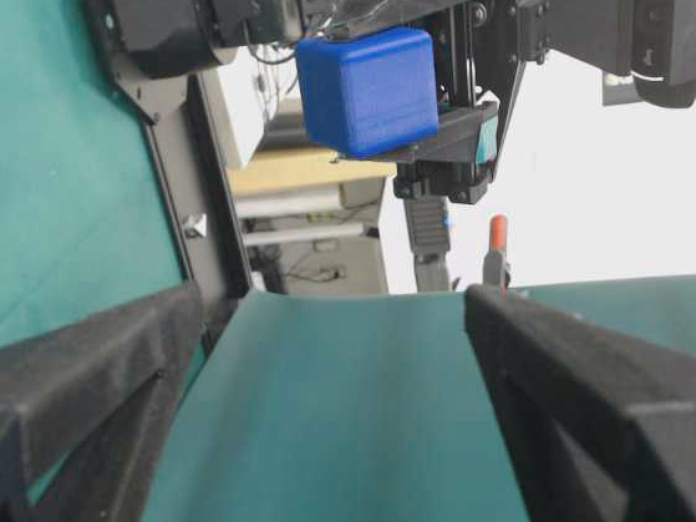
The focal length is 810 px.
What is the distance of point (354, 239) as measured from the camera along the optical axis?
2.11 metres

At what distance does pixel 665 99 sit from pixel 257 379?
512 mm

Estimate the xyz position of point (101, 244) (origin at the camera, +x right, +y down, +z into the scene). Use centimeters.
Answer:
(-20.1, -1.3, 66.0)

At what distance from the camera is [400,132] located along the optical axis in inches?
12.26

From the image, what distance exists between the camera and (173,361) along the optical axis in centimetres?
13.7

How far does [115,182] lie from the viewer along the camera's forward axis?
68.3 centimetres

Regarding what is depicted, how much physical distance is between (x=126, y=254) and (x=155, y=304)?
0.58 metres

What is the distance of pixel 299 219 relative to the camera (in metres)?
2.05

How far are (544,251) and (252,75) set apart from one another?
71.99 inches

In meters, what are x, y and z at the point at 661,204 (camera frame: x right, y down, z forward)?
(1.016, -0.182, 2.615)

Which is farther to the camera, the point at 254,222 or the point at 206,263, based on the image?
the point at 254,222

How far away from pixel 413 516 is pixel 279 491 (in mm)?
115

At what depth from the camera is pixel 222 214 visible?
88.0cm

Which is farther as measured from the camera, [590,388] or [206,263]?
[206,263]

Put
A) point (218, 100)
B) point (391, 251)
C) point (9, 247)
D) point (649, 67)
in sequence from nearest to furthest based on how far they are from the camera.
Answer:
point (649, 67) < point (9, 247) < point (218, 100) < point (391, 251)

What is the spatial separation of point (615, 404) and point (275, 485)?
61.0 centimetres

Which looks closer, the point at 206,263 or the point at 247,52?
the point at 206,263

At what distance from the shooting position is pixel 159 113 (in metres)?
0.73

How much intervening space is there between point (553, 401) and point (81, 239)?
22.59 inches

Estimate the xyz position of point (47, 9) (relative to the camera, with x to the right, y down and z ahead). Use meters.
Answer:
(-0.222, -0.187, 0.602)

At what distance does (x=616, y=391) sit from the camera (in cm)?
9.2

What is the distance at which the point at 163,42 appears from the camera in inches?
26.67

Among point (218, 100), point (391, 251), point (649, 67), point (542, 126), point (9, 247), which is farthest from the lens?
point (542, 126)
